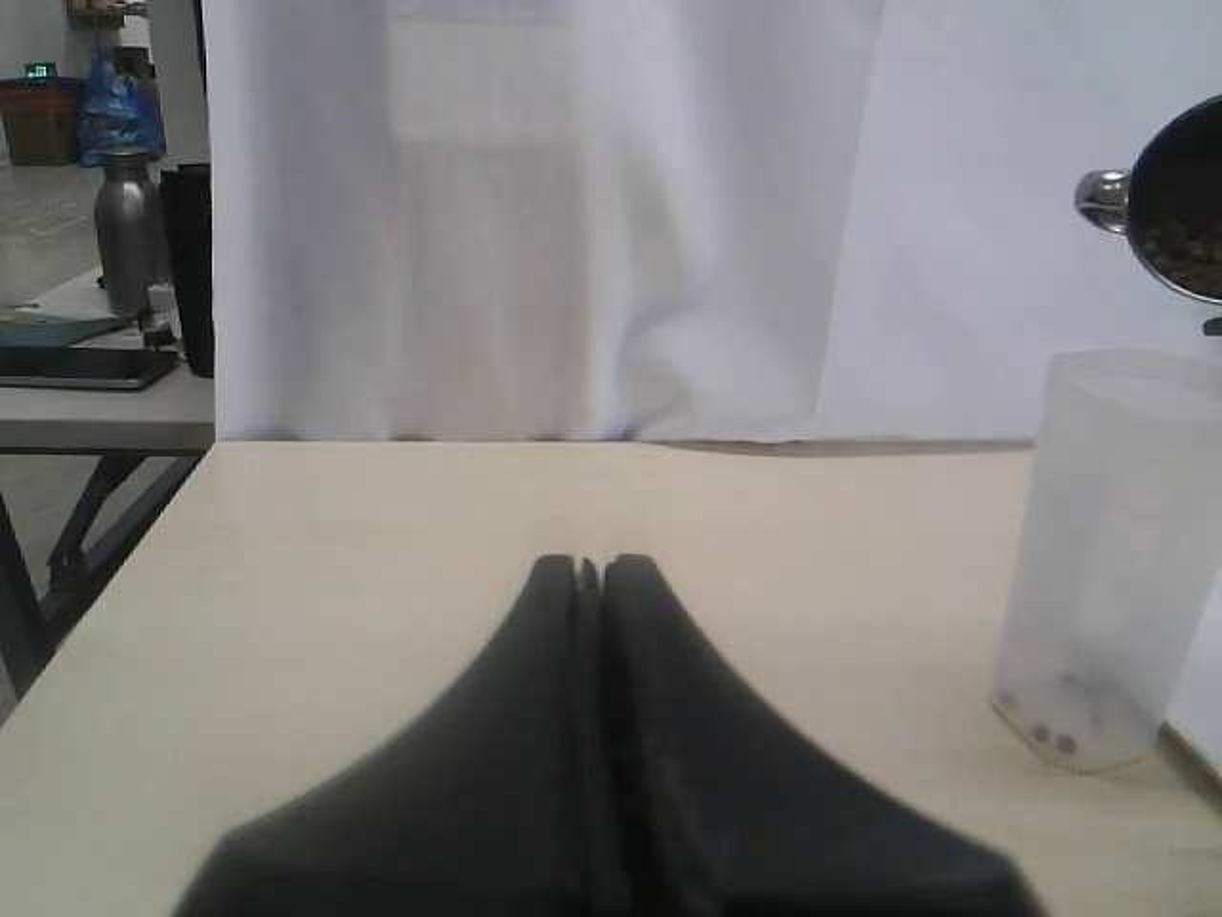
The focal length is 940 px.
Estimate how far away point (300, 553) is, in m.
0.531
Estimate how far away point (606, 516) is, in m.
0.580
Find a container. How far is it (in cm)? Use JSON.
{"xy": [1121, 530], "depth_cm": 34.6}
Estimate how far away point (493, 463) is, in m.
0.644
